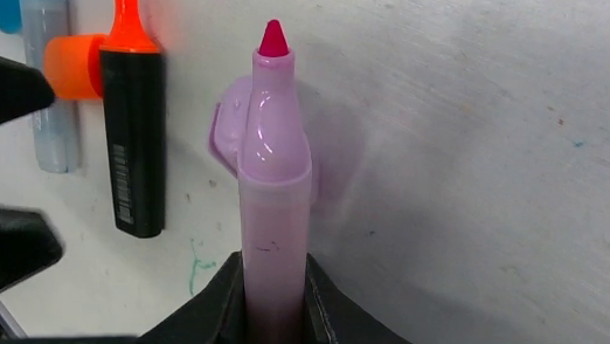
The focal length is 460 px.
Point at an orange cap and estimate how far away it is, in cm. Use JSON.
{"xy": [73, 56], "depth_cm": 18.3}
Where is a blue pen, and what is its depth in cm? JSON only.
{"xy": [43, 6], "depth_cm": 19.4}
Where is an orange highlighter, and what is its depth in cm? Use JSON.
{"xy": [132, 62], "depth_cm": 16.2}
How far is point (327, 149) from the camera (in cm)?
13.8
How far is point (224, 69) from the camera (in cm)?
15.6
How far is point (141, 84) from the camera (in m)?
0.164
